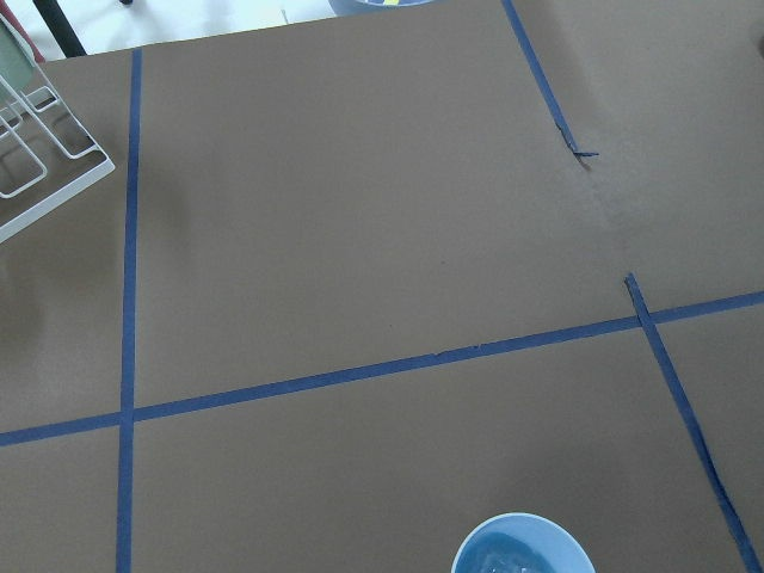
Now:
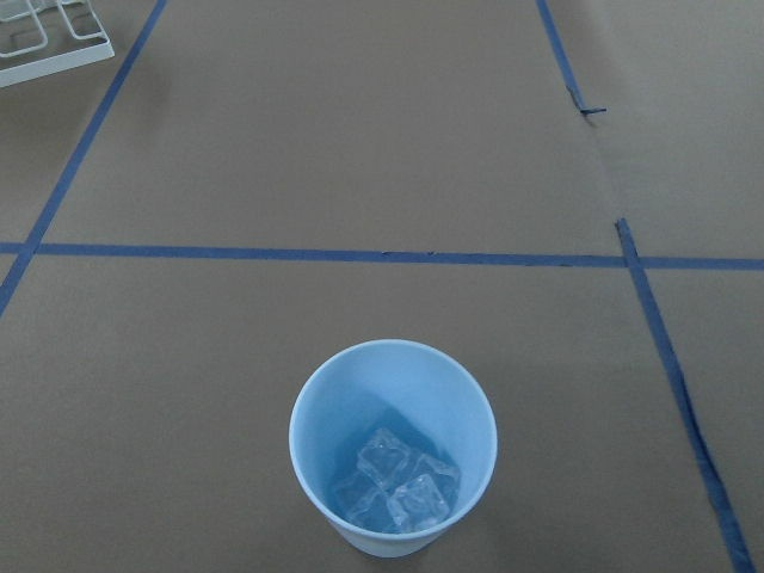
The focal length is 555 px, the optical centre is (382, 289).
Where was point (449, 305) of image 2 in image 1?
[503, 397]
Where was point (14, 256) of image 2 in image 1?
[117, 427]
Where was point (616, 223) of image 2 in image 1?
[625, 280]
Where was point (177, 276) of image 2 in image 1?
[267, 417]
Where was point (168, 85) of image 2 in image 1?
[182, 196]
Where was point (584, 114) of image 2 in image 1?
[577, 156]
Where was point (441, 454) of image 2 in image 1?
[537, 557]
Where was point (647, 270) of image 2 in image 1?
[658, 326]
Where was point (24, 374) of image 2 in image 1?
[175, 541]
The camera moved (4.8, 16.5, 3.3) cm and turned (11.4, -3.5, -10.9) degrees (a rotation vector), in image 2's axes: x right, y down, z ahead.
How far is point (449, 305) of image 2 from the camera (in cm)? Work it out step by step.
In image 1: (503, 397)
Lens distortion: small
Corrected for the turn = (503, 397) rotated by (-11.4, 3.5, 10.9) degrees = (513, 547)
Shift in y = 547 - 305 = 242 px
Pixels from centre = 547 - 289 = 258 px
Depth = (focal length · move down - pixels from centre · move ahead) / shift = (555 · 16.5 - 258 · 3.3) / 242 = (9157.5 - 851.4) / 242 = 8306.1 / 242 = 34.3 cm
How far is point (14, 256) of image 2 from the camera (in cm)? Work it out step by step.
In image 1: (117, 427)
Lens distortion: small
Corrected for the turn = (117, 427) rotated by (-11.4, 3.5, 10.9) degrees = (110, 492)
Shift in y = 492 - 256 = 236 px
Pixels from centre = 492 - 289 = 203 px
Depth = (focal length · move down - pixels from centre · move ahead) / shift = (555 · 16.5 - 203 · 3.3) / 236 = (9157.5 - 669.9) / 236 = 8487.6 / 236 = 36.0 cm
